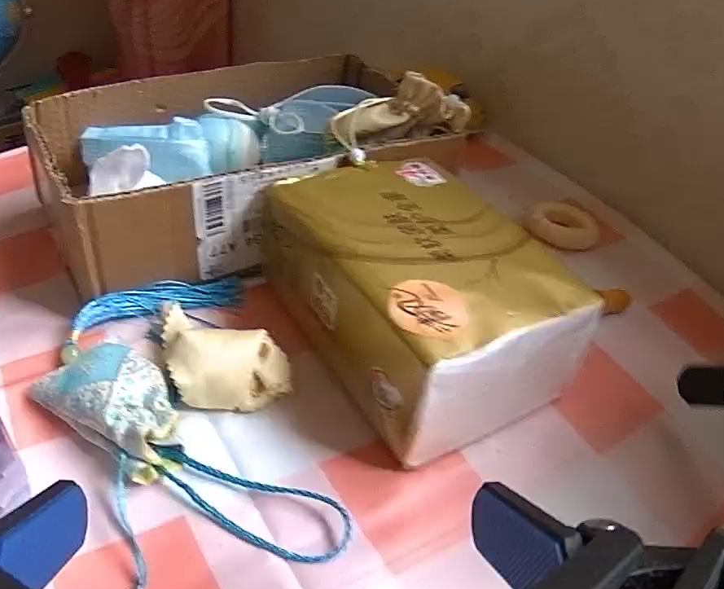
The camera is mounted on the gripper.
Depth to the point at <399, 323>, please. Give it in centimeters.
21.0 cm
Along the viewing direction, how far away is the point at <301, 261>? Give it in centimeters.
26.3 cm
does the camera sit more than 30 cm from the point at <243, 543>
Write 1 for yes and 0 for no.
0
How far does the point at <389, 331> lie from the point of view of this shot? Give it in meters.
0.212 m
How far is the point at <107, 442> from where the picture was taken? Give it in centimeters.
21.2 cm
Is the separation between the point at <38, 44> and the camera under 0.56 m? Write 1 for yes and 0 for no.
0
